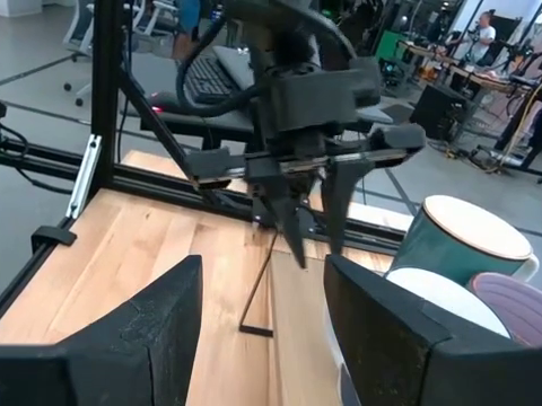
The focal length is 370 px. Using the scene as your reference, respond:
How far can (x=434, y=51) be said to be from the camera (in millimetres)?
5080

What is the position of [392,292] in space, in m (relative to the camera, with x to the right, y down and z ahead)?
(0.026, 0.019, 0.083)

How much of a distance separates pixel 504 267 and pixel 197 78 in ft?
3.37

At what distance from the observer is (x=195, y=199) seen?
2.348ft

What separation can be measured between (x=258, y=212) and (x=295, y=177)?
431mm

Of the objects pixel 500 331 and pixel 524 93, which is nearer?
pixel 500 331

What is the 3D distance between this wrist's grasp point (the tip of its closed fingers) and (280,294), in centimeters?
27.7

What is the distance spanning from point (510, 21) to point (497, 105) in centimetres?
98.0

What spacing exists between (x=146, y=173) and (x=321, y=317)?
20.13 inches

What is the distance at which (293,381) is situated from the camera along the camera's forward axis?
0.30 metres

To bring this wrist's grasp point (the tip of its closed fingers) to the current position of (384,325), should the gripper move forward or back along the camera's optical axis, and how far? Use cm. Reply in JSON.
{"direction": "back", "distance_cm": 3.3}

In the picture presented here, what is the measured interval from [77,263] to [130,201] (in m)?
0.18

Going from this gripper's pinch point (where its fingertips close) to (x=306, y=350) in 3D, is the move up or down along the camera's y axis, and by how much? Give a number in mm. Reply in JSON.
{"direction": "down", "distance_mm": 110}

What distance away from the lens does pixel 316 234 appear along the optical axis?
738 millimetres

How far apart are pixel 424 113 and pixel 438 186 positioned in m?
1.59

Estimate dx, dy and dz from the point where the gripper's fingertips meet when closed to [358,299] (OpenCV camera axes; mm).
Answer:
(21, 3, -23)

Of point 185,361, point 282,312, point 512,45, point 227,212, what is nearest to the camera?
point 185,361

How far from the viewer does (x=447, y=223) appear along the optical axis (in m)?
0.34

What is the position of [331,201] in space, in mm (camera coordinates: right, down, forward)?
(46, -1, 295)

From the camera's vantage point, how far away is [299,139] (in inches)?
10.87

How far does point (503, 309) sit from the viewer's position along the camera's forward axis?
0.31 m

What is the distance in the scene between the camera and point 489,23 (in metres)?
4.65

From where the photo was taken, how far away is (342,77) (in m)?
0.24

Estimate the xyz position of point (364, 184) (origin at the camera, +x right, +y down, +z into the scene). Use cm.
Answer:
(76.3, -15.5, 316.7)

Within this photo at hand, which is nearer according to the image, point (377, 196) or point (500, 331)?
point (500, 331)

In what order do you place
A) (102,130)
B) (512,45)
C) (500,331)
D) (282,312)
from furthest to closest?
(512,45), (102,130), (282,312), (500,331)

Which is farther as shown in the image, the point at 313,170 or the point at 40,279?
the point at 40,279
